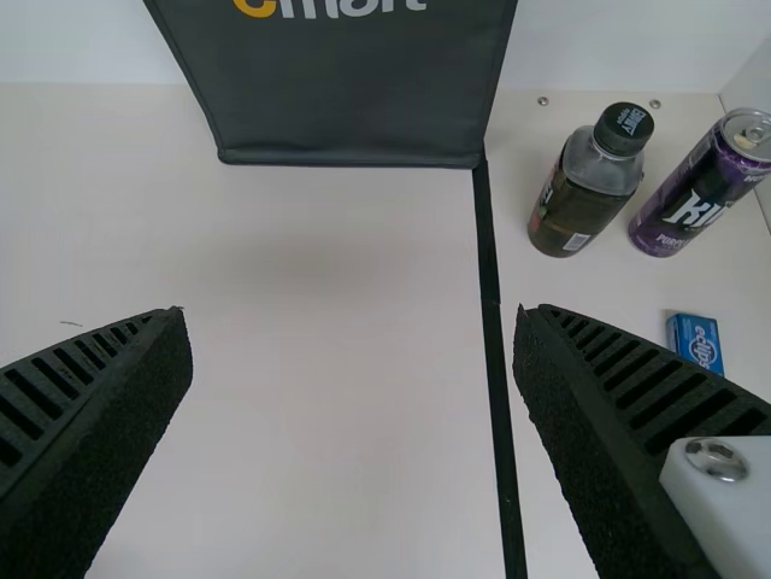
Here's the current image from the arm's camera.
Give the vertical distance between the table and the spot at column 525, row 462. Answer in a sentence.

Relative to the table, the height of the spot at column 525, row 462 is 0 mm.

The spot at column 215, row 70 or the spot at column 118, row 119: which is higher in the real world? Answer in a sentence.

The one that's higher is the spot at column 215, row 70.

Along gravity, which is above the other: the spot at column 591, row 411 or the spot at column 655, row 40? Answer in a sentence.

Of the spot at column 591, row 411 and the spot at column 655, row 40, the spot at column 591, row 411 is higher.

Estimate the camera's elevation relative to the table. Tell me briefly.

The lens's height over the table is 436 mm.

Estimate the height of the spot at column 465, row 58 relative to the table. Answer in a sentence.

The spot at column 465, row 58 is 140 mm above the table.

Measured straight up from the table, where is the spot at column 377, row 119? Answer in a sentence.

Relative to the table, the height of the spot at column 377, row 119 is 68 mm.

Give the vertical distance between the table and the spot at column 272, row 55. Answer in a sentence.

Measured up from the table, the spot at column 272, row 55 is at 142 mm.

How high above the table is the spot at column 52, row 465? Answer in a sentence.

Measured up from the table, the spot at column 52, row 465 is at 366 mm.

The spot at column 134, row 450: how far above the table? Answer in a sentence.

Measured up from the table, the spot at column 134, row 450 is at 345 mm.

